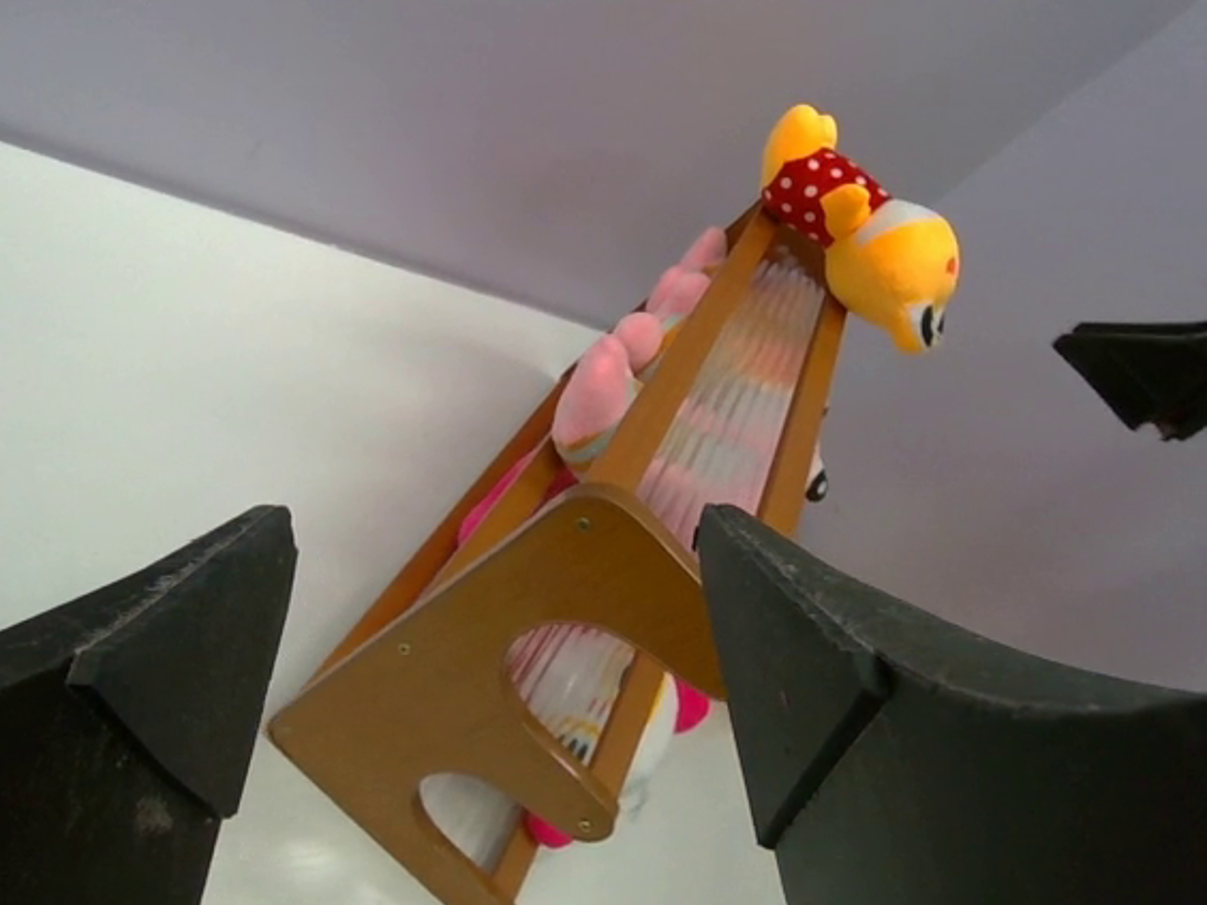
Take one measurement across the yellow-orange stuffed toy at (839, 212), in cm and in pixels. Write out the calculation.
Physical size: about 17.6 cm
Edge pixels: (766, 145), (944, 308)
Size in pixels = sqrt((944 - 766)^2 + (308 - 145)^2) = 241 px
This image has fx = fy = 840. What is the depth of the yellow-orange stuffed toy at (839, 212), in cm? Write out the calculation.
Distance from the camera = focal length * physical size / size in pixels = 840 * 17.6 / 241 = 61.3 cm
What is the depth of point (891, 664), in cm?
7.7
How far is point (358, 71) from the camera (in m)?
0.636
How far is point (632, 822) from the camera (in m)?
0.625
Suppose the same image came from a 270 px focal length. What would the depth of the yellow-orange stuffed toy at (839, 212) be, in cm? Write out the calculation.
Distance from the camera = focal length * physical size / size in pixels = 270 * 17.6 / 241 = 19.7 cm
